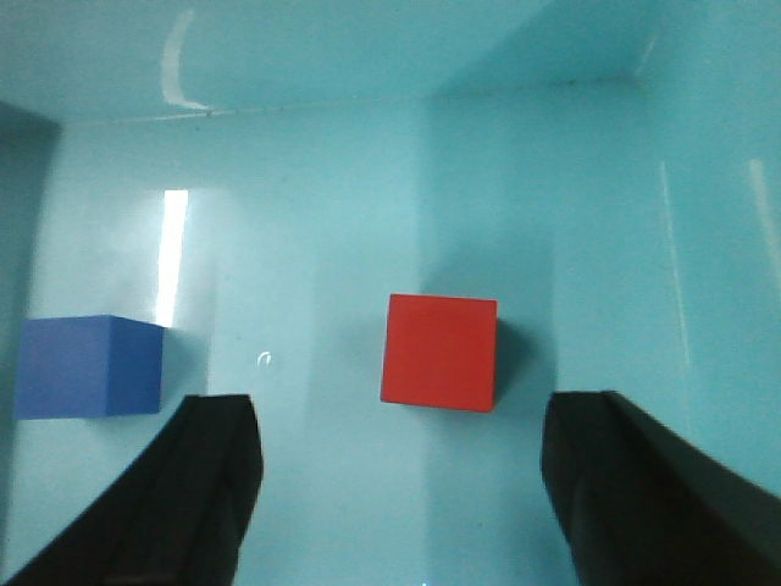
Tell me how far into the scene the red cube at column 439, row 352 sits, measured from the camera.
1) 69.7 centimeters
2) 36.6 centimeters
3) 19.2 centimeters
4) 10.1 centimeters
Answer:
3) 19.2 centimeters
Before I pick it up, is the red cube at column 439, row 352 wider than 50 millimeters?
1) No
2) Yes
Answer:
1) No
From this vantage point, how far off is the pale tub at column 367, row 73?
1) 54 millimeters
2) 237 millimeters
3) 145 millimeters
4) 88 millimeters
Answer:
2) 237 millimeters
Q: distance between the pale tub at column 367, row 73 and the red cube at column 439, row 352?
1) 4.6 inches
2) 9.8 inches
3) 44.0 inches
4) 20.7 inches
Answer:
1) 4.6 inches
